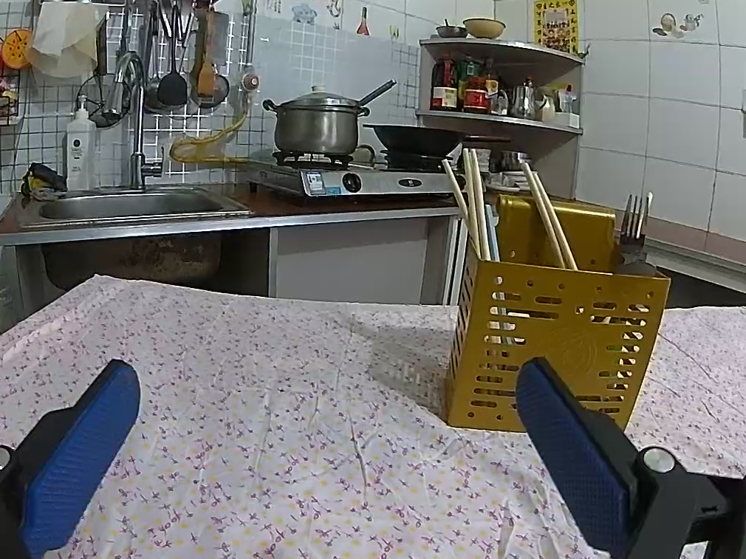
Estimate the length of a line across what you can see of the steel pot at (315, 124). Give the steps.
True span ≈ 17.9 cm
Edge pixels: (329, 93), (334, 156)
Span in the image = sqrt((334 - 329)^2 + (156 - 93)^2) = 63 px
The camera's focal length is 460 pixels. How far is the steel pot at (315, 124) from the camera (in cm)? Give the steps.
Distance = focal length * true span / span in the image = 460 * 17.9 / 63 = 130.7 cm
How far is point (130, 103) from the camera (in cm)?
122.4
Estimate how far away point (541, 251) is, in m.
0.343
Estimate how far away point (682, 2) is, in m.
1.215
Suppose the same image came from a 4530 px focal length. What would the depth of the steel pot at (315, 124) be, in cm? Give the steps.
Distance = focal length * true span / span in the image = 4530 * 17.9 / 63 = 1287.1 cm
